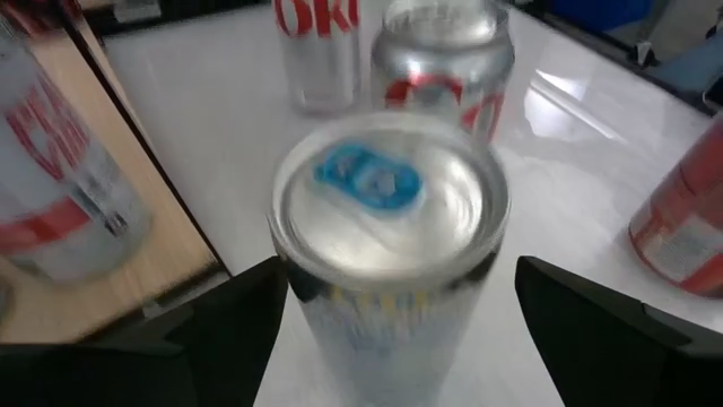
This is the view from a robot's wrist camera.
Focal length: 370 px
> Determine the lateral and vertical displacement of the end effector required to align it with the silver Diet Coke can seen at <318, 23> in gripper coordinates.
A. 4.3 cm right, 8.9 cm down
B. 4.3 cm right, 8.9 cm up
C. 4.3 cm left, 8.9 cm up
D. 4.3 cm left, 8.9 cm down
C. 4.3 cm left, 8.9 cm up
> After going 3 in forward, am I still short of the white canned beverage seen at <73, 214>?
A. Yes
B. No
B. No
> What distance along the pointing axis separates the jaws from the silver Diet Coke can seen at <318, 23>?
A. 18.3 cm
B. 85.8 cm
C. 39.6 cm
A. 18.3 cm
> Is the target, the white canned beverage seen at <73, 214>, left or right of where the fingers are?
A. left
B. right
A. left
